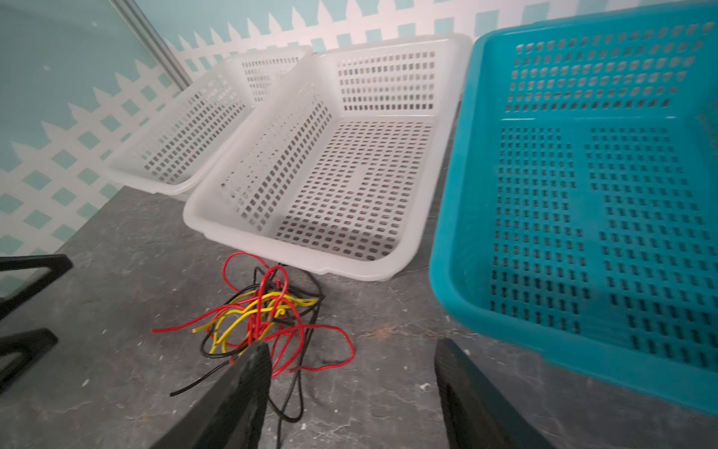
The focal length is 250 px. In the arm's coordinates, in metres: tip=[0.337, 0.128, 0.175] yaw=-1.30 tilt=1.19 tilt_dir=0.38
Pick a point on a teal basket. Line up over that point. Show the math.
Teal basket: at (574, 259)
Where the gripper would land: (404, 411)
Error right in the picture ≈ 0.177 m
Error up in the picture ≈ 0.108 m
Picture right, in the arm's axes = (cos(yaw), sin(yaw)) = (cos(-1.30), sin(-1.30)) = (0.267, -0.964)
Picture up, in the arm's axes = (-sin(yaw), cos(yaw)) = (0.964, 0.267)
Move = error right × picture right + error up × picture up = 0.177 × (0.267, -0.964) + 0.108 × (0.964, 0.267) = (0.151, -0.142) m
Goal = tip + move = (0.337, 0.128) + (0.151, -0.142) = (0.488, -0.014) m
Length of the move = √(0.151² + (-0.142)²) = 0.207 m
Already lined up (within 0.02 m)? 0.207 ≥ 0.02, so no
